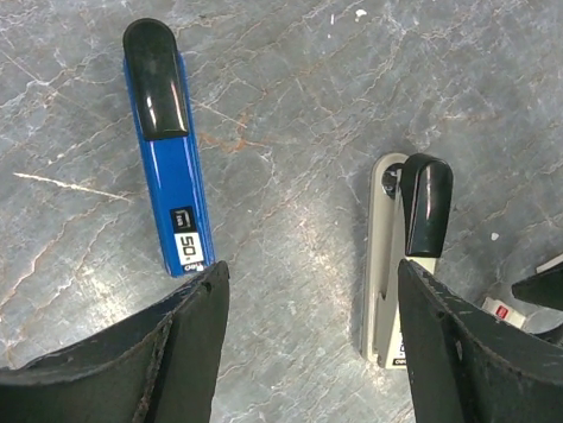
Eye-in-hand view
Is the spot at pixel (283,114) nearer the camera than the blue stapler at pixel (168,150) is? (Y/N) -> N.
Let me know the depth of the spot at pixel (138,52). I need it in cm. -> 24.8 centimeters.
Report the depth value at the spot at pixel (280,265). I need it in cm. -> 32.7 centimeters.
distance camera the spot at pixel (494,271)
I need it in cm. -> 36.5 centimeters.
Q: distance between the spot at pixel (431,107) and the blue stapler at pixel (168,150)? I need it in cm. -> 20.6 centimeters.
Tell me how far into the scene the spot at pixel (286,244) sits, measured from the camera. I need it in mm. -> 328 millimeters.
